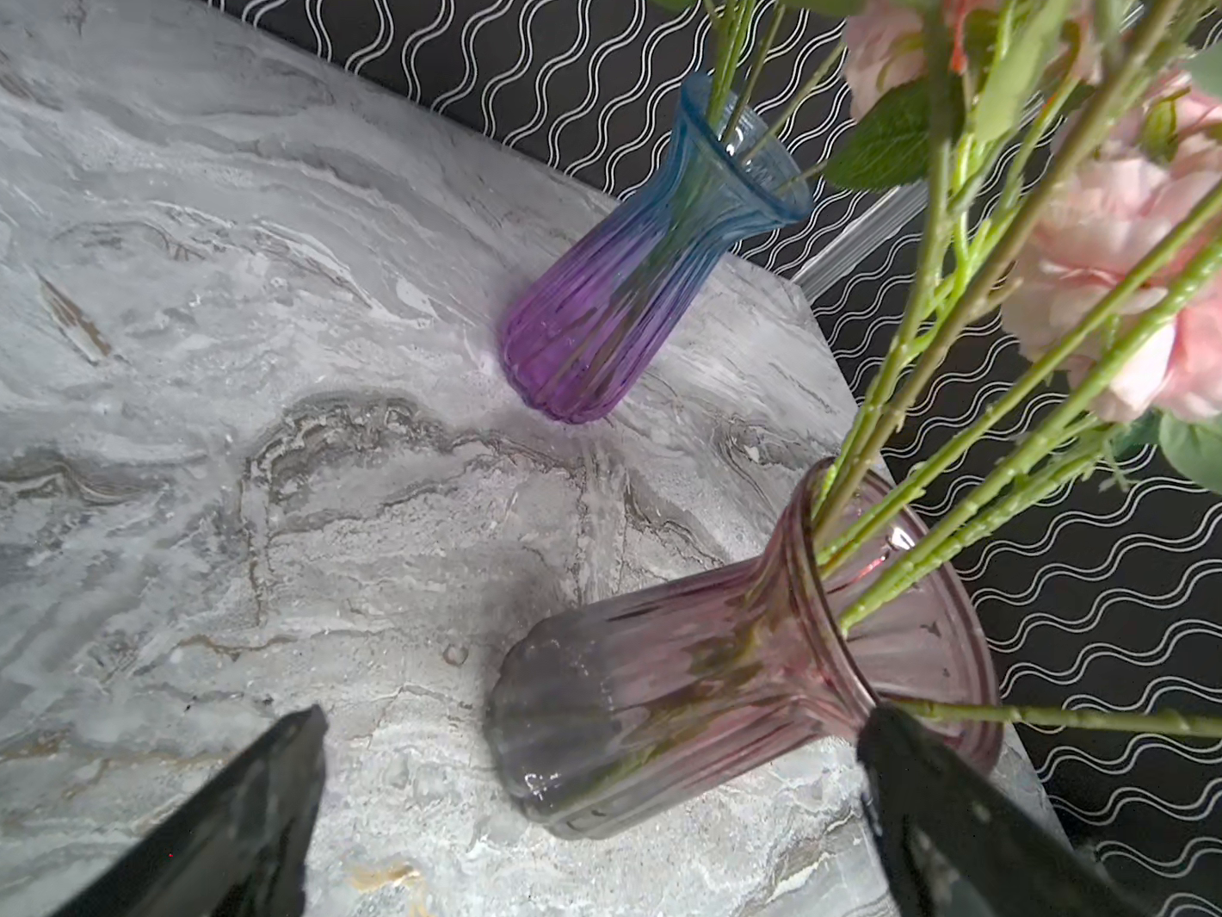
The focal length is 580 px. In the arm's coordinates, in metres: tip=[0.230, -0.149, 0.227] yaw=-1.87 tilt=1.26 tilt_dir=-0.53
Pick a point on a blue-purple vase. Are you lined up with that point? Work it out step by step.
Blue-purple vase: pixel (646, 263)
Where the gripper would land if lowered vertically: (289, 868)
Gap right in the image ≈ 0.084 m
Gap up in the image ≈ 0.281 m
Image right, in the arm's axes = (cos(yaw), sin(yaw)) = (cos(-1.87), sin(-1.87)) = (-0.295, -0.956)
Image up, in the arm's axes = (-sin(yaw), cos(yaw)) = (0.956, -0.295)
Move = gap right × image right + gap up × image up = 0.084 × (-0.295, -0.956) + 0.281 × (0.956, -0.295) = (0.244, -0.163) m
New position = tip + move = (0.230, -0.149) + (0.244, -0.163) = (0.474, -0.312) m
Distance to move = √(0.244² + (-0.163)²) = 0.293 m
Lined up (within 0.02 m)? 0.293 ≥ 0.02, so no
